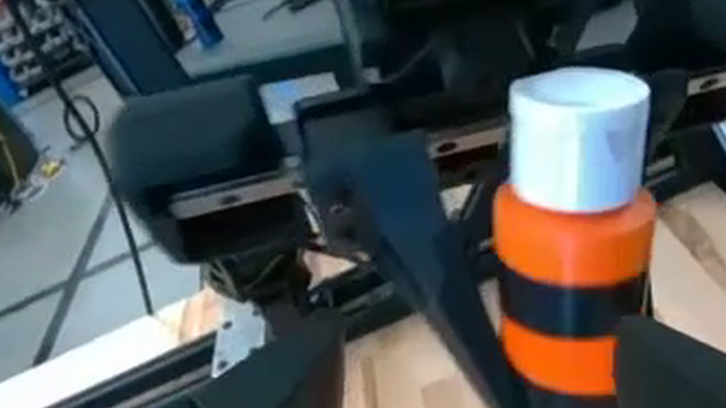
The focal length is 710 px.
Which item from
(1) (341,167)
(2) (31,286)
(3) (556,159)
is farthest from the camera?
(2) (31,286)

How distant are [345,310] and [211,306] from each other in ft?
0.64

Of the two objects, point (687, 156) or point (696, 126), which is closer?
point (696, 126)

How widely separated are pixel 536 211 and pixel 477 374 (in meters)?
0.05

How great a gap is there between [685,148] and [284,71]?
0.49 metres

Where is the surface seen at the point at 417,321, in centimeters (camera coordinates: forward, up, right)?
(58.4, -9.7, 4.6)

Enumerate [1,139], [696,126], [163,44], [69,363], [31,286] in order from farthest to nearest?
1. [1,139]
2. [31,286]
3. [69,363]
4. [163,44]
5. [696,126]

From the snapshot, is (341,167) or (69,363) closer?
(341,167)

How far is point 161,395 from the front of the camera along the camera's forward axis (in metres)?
0.63

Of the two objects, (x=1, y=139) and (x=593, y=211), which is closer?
(x=593, y=211)

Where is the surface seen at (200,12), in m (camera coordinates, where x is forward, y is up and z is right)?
(0.999, 0.263, -0.220)

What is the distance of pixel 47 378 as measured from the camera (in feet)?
2.51

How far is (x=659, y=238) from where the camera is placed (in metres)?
0.53

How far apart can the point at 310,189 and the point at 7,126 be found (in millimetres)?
4975

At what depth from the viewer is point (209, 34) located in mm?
1010

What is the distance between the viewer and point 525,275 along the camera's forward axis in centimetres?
14.1

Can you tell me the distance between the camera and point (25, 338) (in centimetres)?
294.5

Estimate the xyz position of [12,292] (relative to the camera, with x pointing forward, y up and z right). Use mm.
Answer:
(3361, -408, -1599)

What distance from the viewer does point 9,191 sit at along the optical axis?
4.44 meters

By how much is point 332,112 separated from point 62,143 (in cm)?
506.4

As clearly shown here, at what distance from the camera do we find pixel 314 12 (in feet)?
3.03

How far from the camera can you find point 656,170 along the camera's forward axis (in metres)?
0.57

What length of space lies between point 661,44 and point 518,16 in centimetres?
4.5
